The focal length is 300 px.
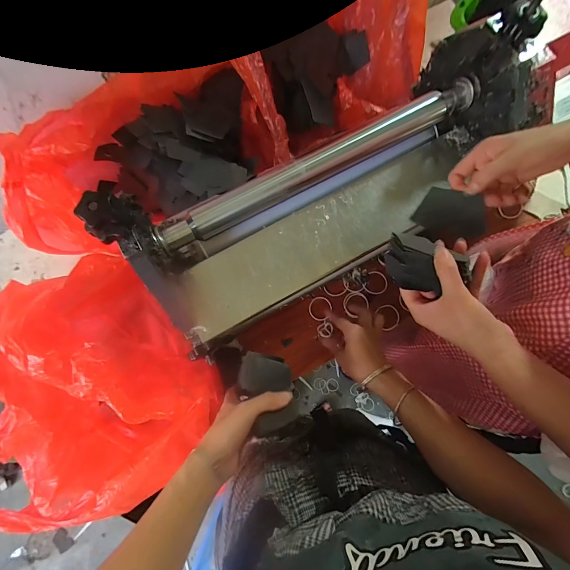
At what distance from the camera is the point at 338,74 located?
59.7 centimetres

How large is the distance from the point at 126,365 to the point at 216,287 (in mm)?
194

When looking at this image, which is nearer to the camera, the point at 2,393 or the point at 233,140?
the point at 2,393

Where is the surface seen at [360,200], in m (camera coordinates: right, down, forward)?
(0.105, -0.118, 0.436)

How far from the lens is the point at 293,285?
400 mm

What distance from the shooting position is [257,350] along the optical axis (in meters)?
0.572

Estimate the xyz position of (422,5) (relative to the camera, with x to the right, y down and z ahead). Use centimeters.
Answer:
(22.2, -45.1, 52.5)

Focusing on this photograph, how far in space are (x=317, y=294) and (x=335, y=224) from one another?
199 millimetres

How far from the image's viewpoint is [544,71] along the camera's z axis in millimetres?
413

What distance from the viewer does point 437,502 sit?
24.3cm

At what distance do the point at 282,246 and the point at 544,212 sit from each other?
588 millimetres

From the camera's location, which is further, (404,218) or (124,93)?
(124,93)

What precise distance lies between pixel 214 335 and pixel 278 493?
19.7 cm

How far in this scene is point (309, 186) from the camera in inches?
16.55

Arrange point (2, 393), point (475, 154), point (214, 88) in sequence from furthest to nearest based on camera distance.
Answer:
1. point (214, 88)
2. point (475, 154)
3. point (2, 393)

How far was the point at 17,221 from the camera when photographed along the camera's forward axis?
18.12 inches

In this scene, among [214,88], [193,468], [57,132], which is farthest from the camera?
[214,88]

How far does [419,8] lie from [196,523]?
0.784 metres

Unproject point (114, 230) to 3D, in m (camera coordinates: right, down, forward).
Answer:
(-0.164, -0.051, 0.289)

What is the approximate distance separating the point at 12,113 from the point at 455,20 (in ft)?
3.029

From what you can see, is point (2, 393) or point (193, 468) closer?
point (193, 468)

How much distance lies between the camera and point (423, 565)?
0.157m

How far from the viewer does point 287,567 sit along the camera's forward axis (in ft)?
0.594
